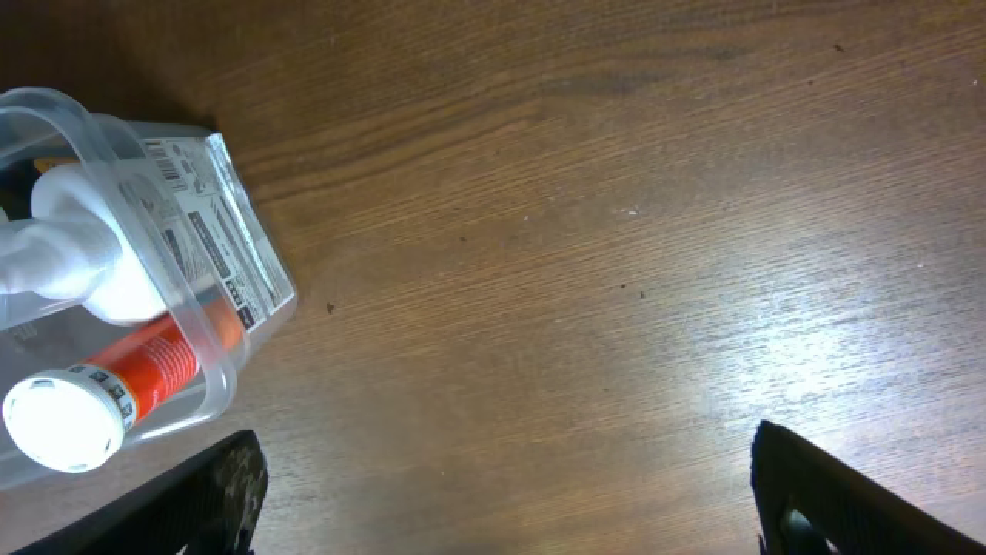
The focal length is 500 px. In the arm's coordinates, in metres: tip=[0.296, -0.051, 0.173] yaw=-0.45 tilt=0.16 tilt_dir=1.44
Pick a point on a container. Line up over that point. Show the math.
Container: pixel (159, 164)
Spot straight below the gripper: (507, 247)
Gap right in the image ≈ -0.141 m
Gap up in the image ≈ 0.048 m
Image right, in the arm's axes = (cos(yaw), sin(yaw)) = (cos(-0.45), sin(-0.45)) = (0.900, -0.435)
Image up, in the arm's axes = (-sin(yaw), cos(yaw)) = (0.435, 0.900)
Move = gap right · image right + gap up · image up = -0.141 · (0.900, -0.435) + 0.048 · (0.435, 0.900) = (-0.106, 0.105) m
Goal = tip + move = (0.296, -0.051) + (-0.106, 0.105) = (0.190, 0.054) m
Distance to move = √((-0.106)² + 0.105²) = 0.149 m
Lined up before the move (within 0.02 m)? 0.149 ≥ 0.02, so no
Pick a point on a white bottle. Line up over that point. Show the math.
White bottle: pixel (70, 261)
Spot straight below the gripper: (507, 247)
Gap right in the image ≈ -0.142 m
Gap up in the image ≈ 0.019 m, after correcting for the viewing angle (in raw pixels, the point is below the landing spot)
Image right, in the arm's axes = (cos(yaw), sin(yaw)) = (cos(-0.45), sin(-0.45)) = (0.900, -0.435)
Image up, in the arm's axes = (-sin(yaw), cos(yaw)) = (0.435, 0.900)
Move = gap right · image right + gap up · image up = -0.142 · (0.900, -0.435) + 0.019 · (0.435, 0.900) = (-0.120, 0.079) m
Goal = tip + move = (0.296, -0.051) + (-0.120, 0.079) = (0.176, 0.028) m
Distance to move = √((-0.120)² + 0.079²) = 0.144 m
Lined up before the move (within 0.02 m)? 0.144 ≥ 0.02, so no
